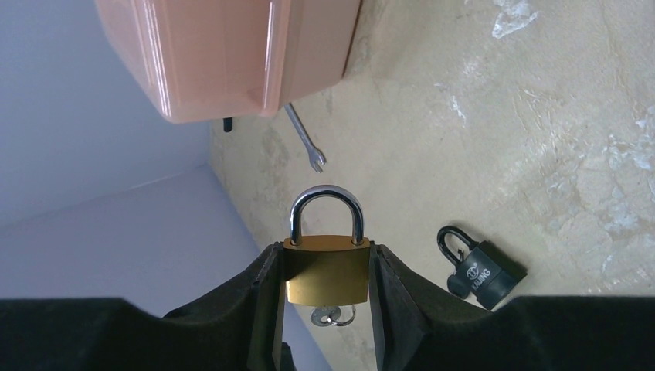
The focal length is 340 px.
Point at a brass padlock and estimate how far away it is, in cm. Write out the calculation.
Pixel: (326, 259)
Edges: (283, 246), (369, 246)
Size in pixels = 369 - 283 = 86 px
True size ≈ 3.7 cm
Distance = focal length · true size / size in pixels = 340 · 3.7 / 86 = 14.6 cm
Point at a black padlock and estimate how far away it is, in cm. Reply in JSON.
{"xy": [487, 274], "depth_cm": 31.4}
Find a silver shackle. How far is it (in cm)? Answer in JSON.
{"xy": [321, 191], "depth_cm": 14.0}
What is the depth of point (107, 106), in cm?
64.8
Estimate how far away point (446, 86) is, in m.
0.31
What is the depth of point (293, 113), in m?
0.52
